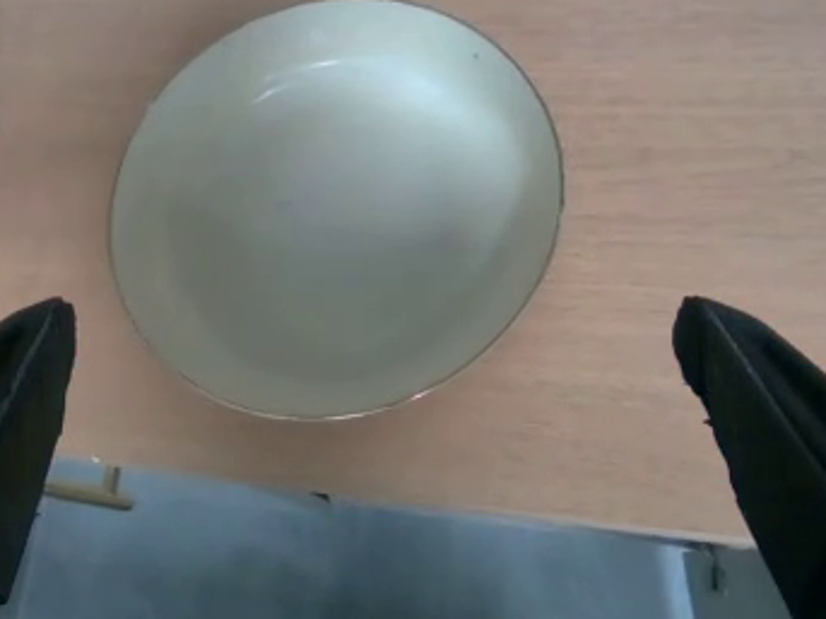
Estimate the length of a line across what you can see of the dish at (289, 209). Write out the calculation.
Actual span ≈ 14.2 cm
Endpoints: (111, 209), (562, 209)
Span in pixels = 562 - 111 = 451 px
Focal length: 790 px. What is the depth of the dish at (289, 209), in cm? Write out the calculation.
Depth = focal length * actual span / span in pixels = 790 * 14.2 / 451 = 24.9 cm
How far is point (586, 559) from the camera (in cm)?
93.9
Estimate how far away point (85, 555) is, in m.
1.062
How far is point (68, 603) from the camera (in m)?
1.050
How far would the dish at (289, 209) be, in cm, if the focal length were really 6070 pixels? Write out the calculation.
Depth = focal length * actual span / span in pixels = 6070 * 14.2 / 451 = 191.1 cm
